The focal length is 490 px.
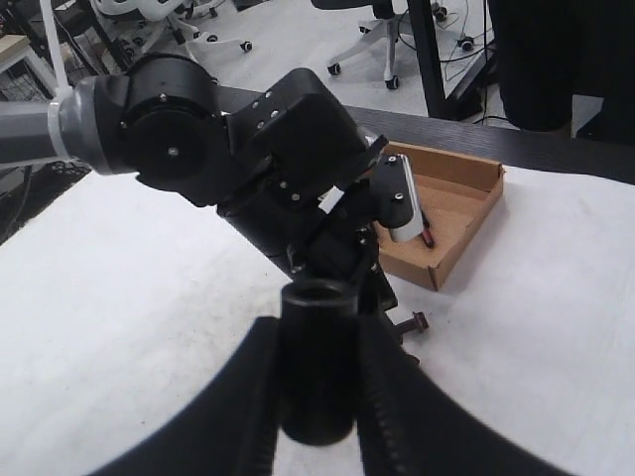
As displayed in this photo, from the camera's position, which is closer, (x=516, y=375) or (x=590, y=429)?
(x=590, y=429)

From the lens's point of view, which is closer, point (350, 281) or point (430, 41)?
point (350, 281)

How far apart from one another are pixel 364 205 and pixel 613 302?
0.833 ft

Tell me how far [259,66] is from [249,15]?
74.2 cm

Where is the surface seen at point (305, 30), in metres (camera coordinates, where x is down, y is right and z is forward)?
(-1.022, -0.073, 2.690)

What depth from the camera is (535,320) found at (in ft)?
1.417

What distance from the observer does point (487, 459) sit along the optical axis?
0.206 ft

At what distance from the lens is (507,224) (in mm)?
513

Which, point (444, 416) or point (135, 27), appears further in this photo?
point (135, 27)

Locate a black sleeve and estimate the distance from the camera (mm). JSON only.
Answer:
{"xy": [317, 307], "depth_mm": 108}

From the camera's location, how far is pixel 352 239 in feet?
1.142

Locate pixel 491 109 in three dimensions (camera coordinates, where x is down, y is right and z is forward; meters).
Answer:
(-0.388, 0.635, 1.788)

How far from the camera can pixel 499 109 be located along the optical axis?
177.0 centimetres

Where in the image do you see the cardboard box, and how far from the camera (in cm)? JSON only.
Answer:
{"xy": [462, 213], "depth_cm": 53.8}

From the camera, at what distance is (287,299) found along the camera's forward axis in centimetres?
11.1

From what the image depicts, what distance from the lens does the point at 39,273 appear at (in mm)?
709

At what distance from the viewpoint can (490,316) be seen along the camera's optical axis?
17.59 inches

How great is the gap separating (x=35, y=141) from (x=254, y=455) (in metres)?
0.297

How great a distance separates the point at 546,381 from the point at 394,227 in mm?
195
